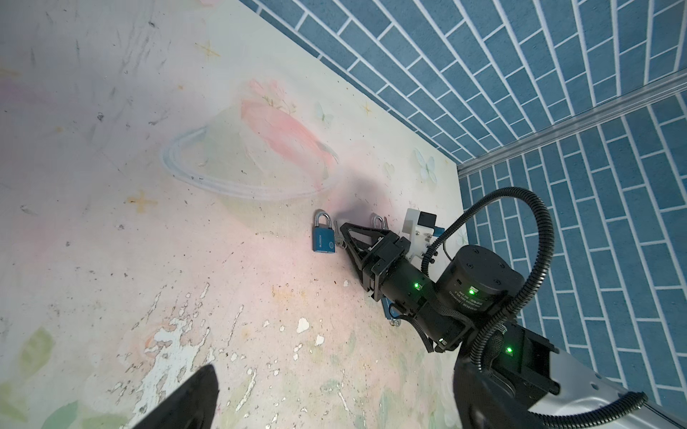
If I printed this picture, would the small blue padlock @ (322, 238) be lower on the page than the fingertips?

no

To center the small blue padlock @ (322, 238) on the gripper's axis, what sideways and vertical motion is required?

left: 14mm and down: 85mm

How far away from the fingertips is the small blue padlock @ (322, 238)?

281mm

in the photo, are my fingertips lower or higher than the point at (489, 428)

higher

